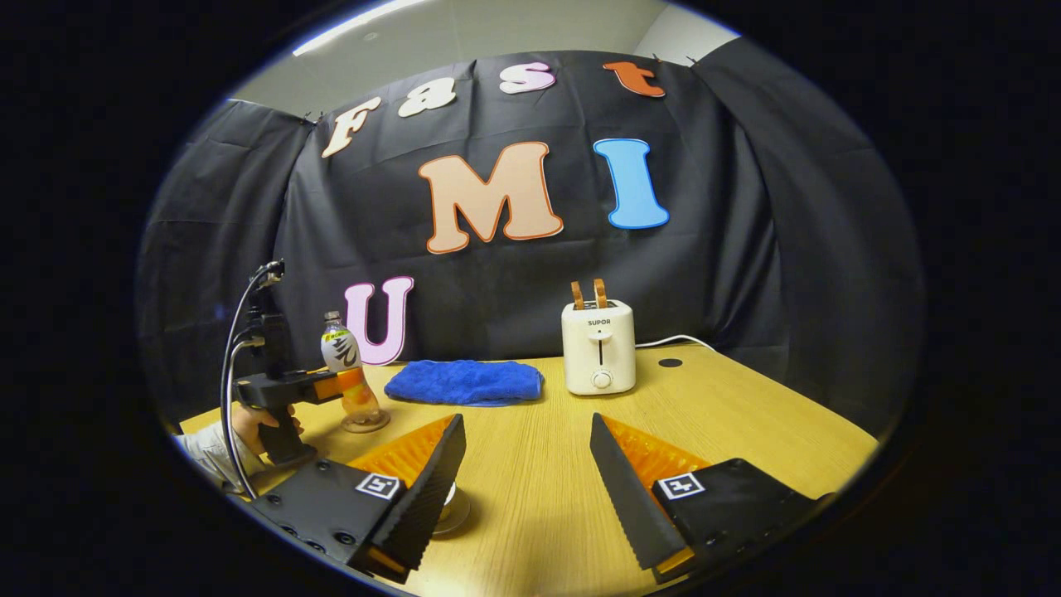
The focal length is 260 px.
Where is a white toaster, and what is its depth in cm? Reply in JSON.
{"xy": [599, 359], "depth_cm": 42.2}
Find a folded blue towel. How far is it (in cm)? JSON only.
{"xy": [465, 383], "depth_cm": 50.9}
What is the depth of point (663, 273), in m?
0.613
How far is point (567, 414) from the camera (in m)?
0.398
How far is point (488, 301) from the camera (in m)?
0.738
